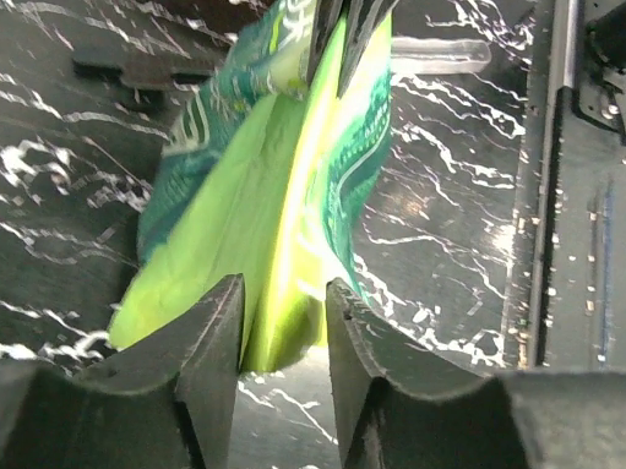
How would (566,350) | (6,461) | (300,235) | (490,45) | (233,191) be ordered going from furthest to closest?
(490,45) > (566,350) > (233,191) > (300,235) > (6,461)

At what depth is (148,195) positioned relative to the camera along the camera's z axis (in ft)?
1.059

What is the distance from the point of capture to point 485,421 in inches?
1.70

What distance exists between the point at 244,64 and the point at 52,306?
18.8cm

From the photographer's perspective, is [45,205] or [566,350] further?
[566,350]

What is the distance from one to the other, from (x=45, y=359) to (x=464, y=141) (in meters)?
0.373

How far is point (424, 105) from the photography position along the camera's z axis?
0.430m

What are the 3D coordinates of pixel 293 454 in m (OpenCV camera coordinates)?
(-0.013, 0.146, 0.316)

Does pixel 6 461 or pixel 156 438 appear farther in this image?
pixel 156 438

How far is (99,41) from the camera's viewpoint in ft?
1.107

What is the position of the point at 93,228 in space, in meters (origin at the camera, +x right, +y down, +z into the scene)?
(-0.144, -0.004, 0.305)

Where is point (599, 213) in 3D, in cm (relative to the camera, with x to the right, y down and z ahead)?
(27.6, -2.0, 47.1)

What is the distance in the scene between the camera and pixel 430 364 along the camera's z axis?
85 mm

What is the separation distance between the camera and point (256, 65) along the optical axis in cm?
22.0

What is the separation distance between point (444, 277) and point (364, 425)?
1.041 ft

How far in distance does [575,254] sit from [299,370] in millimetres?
286

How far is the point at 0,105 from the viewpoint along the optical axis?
302mm

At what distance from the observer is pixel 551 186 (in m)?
0.466

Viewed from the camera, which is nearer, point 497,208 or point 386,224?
point 386,224

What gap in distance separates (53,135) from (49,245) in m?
0.076

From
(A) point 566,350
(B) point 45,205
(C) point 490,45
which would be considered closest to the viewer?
(B) point 45,205

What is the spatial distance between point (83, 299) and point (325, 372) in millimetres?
169

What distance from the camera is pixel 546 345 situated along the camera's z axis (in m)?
0.412
